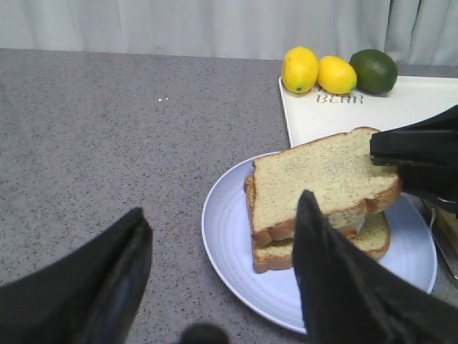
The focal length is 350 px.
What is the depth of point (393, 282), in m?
0.077
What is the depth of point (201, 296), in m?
0.319
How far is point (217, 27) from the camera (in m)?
0.683
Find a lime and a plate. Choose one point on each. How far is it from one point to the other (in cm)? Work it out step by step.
Lime: pixel (373, 69), depth ≈ 58.2 cm
Plate: pixel (230, 230), depth ≈ 36.9 cm
Offset across the image ≈ 32.3 cm
Depth offset = 58.2 − 36.9 = 21.3 cm
Total distance = √(offset across the image² + depth offset²) = √(32.3² + 21.3²) = 38.7 cm
